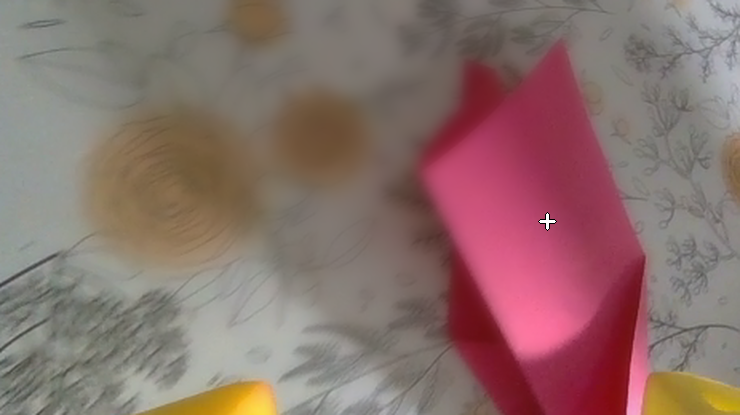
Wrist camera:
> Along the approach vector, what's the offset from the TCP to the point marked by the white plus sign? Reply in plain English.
Depth-wise, along the approach, the point marked by the white plus sign lies in front of the fingers by 10.1 cm.
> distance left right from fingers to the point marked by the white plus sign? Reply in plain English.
The left-right offset of the point marked by the white plus sign with respect to the end effector is 2.9 cm right.
